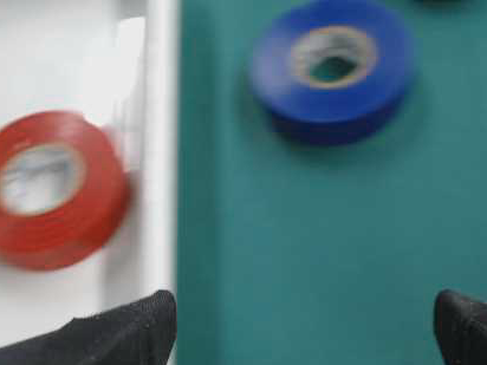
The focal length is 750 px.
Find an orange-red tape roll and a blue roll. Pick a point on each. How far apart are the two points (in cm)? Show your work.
Orange-red tape roll: pixel (50, 230), depth ≈ 32.1 cm
Blue roll: pixel (342, 109), depth ≈ 33.3 cm
Offset across the image ≈ 13.7 cm
Depth offset = 33.3 - 32.1 = 1.2 cm
Distance = √(offset across the image² + depth offset²) = √(13.7² + 1.2²) = 13.8 cm
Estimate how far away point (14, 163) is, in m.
0.340
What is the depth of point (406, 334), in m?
0.302
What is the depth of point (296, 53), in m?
0.355
